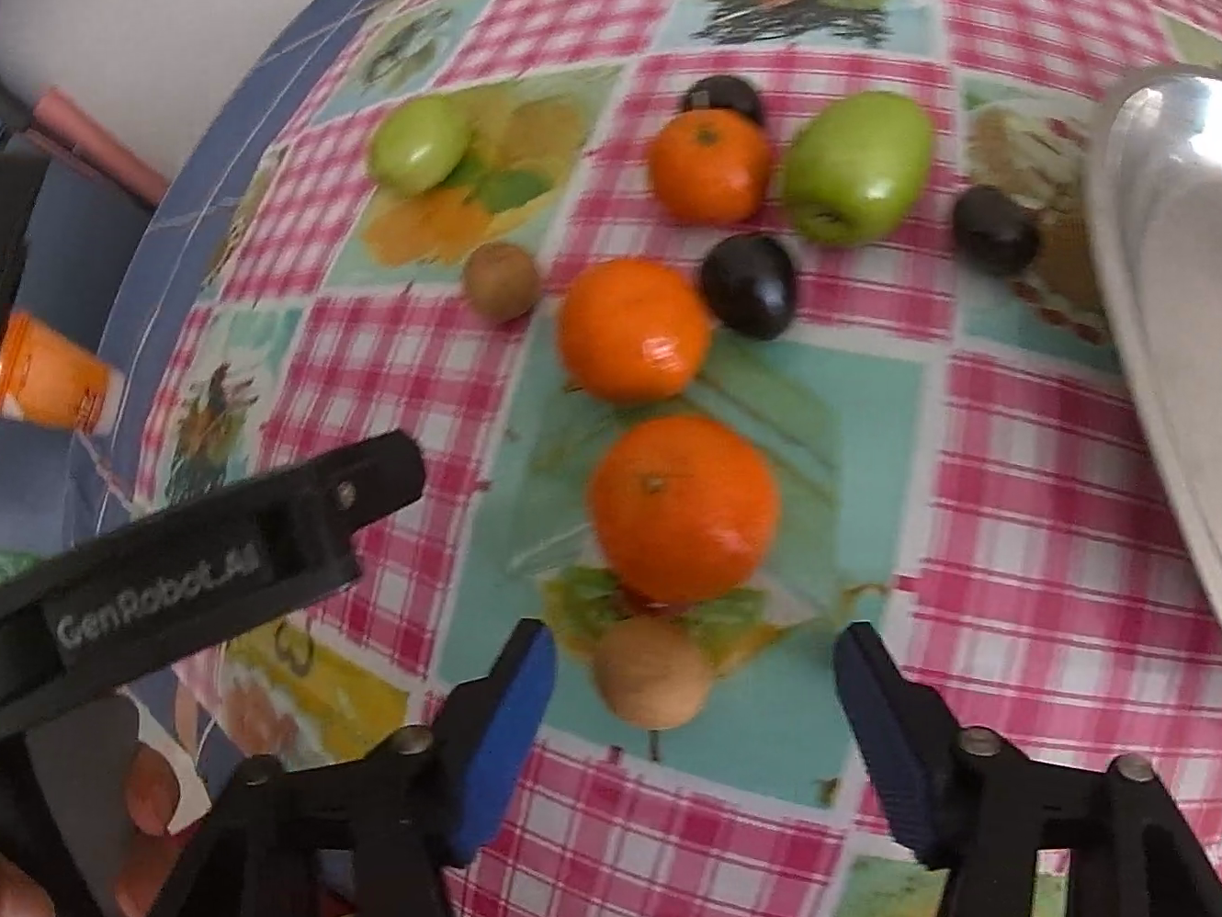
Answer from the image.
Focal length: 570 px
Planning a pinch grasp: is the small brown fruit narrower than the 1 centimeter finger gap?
no

